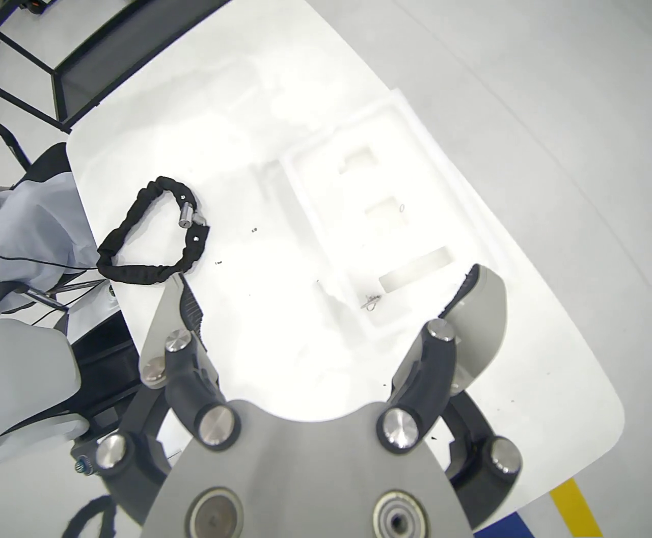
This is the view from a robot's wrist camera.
Is pixel (295,215) more distant from the camera than 100 cm?
a. Yes
b. No
b. No
At what distance from the camera does pixel (479,272) appear?
a. 19.8 cm
b. 9.3 cm
b. 9.3 cm
Are the camera and the small metal key at pixel (370,302) separated by more than 10 cm?
a. Yes
b. No
a. Yes
What is the depth value of pixel (284,176)?
a. 23.3 cm
b. 70.5 cm
c. 40.5 cm
c. 40.5 cm
How distant is the small metal key at pixel (370,302) from the white foam tray at pixel (327,203)?
a. 6.0 cm
b. 15.5 cm
c. 9.7 cm
d. 24.9 cm
b. 15.5 cm
Judging by depth only, is pixel (492,302) nearer to the viewer than the white foam tray at pixel (327,203)?
a. Yes
b. No
a. Yes
Work out how far pixel (324,213) is from the camera's viewpoint.
a. 15.8 cm
b. 35.3 cm
c. 23.6 cm
b. 35.3 cm
